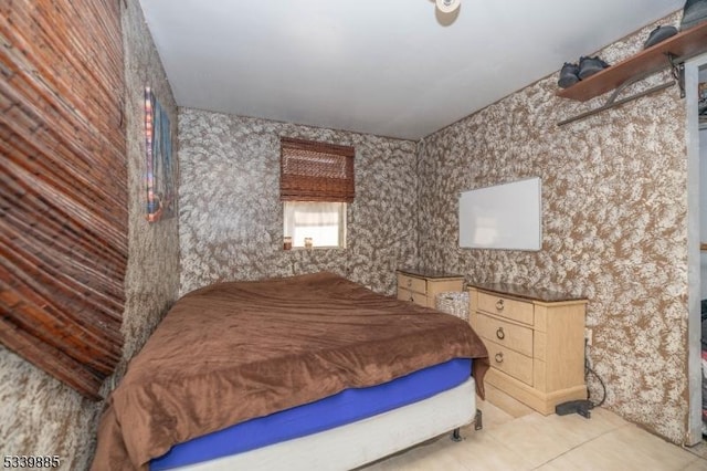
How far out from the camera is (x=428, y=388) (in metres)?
1.62

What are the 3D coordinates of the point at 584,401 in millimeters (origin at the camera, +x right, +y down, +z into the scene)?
(1549, 1113, 2061)

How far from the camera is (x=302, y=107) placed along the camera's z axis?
10.4 feet

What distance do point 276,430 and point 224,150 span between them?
9.44 feet

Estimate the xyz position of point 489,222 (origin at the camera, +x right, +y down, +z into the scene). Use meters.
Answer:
(1.39, -0.13, 3.14)

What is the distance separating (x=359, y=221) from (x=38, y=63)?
3.25 m

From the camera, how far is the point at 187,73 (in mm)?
2492

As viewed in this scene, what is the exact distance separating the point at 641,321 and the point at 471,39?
2.12 metres

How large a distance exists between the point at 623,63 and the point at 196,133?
11.6 feet

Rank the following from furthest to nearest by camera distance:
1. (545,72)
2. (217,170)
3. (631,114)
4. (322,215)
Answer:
(322,215) > (217,170) > (545,72) > (631,114)

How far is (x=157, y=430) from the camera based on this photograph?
1.07 meters

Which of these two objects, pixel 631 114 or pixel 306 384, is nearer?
pixel 306 384

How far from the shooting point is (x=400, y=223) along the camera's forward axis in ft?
13.9

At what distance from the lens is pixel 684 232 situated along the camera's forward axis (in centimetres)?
175

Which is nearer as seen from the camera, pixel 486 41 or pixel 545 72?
pixel 486 41

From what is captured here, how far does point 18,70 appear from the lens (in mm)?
789

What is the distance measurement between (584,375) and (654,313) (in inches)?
26.1

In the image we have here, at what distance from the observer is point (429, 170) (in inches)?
161

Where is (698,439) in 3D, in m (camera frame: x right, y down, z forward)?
(1.95, 1.15, 1.74)

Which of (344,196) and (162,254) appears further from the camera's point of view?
(344,196)

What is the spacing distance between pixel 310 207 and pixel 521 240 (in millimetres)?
2344

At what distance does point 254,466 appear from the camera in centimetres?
124

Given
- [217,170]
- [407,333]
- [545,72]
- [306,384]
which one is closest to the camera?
[306,384]
